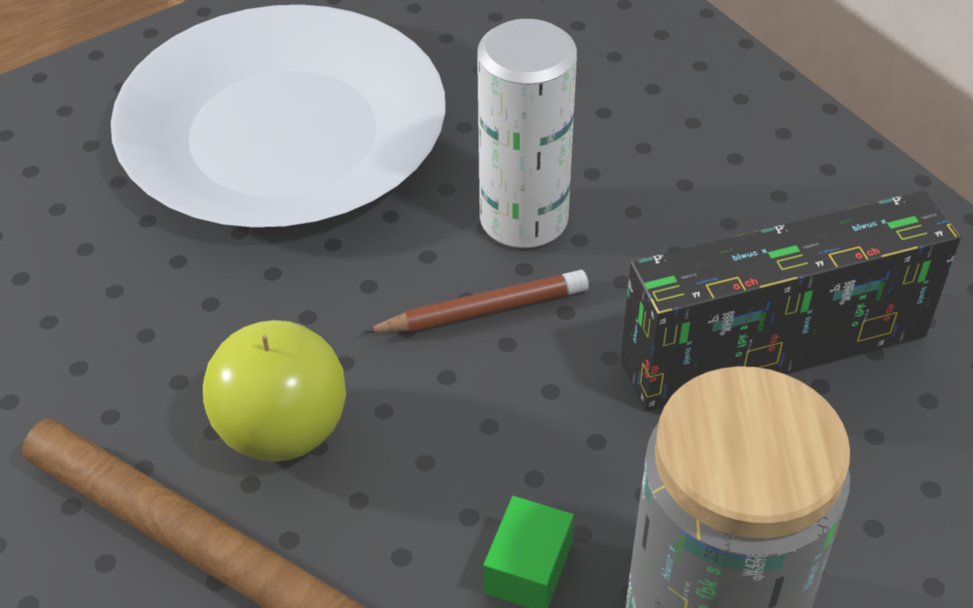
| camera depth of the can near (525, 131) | 77.6 centimeters |
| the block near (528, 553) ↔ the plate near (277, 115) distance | 37.4 centimeters |
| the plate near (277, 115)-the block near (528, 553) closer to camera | the block |
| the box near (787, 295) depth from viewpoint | 73.2 centimeters |
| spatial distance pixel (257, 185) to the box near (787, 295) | 33.8 centimeters |
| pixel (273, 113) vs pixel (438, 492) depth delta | 18.7 centimeters |
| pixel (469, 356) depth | 79.7 centimeters |
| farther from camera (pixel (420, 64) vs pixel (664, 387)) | pixel (420, 64) |
